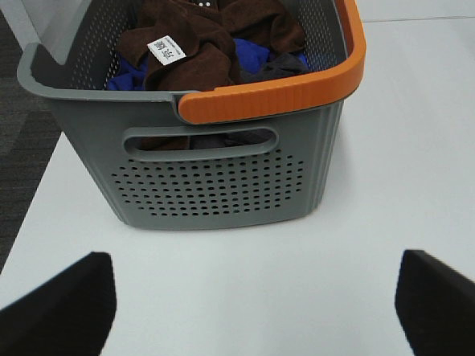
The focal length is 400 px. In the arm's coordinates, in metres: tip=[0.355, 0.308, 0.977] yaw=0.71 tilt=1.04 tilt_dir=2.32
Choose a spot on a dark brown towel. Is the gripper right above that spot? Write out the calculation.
Dark brown towel: pixel (202, 44)
Spot straight below the gripper: below the image
Offset right in the image ≈ -0.065 m
Offset up in the image ≈ 0.334 m
Image right, in the arm's axes = (cos(yaw), sin(yaw)) = (cos(0.71), sin(0.71)) = (0.758, 0.652)
Image up, in the arm's axes = (-sin(yaw), cos(yaw)) = (-0.652, 0.758)
Move = offset right × image right + offset up × image up = -0.065 × (0.758, 0.652) + 0.334 × (-0.652, 0.758) = (-0.267, 0.211) m
Goal = tip + move = (0.355, 0.308) + (-0.267, 0.211) = (0.088, 0.519) m
Length of the move = √((-0.267)² + 0.211²) = 0.340 m
Lined up (within 0.02 m)? 0.340 ≥ 0.02, so no
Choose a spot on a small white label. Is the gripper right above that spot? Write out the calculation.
Small white label: pixel (166, 50)
Spot straight below the gripper: below the image
Offset right in the image ≈ -0.098 m
Offset up in the image ≈ 0.308 m
Image right, in the arm's axes = (cos(yaw), sin(yaw)) = (cos(0.71), sin(0.71)) = (0.758, 0.652)
Image up, in the arm's axes = (-sin(yaw), cos(yaw)) = (-0.652, 0.758)
Move = offset right × image right + offset up × image up = -0.098 × (0.758, 0.652) + 0.308 × (-0.652, 0.758) = (-0.275, 0.170) m
Goal = tip + move = (0.355, 0.308) + (-0.275, 0.170) = (0.080, 0.478) m
Length of the move = √((-0.275)² + 0.170²) = 0.323 m
Lined up (within 0.02 m)? 0.323 ≥ 0.02, so no
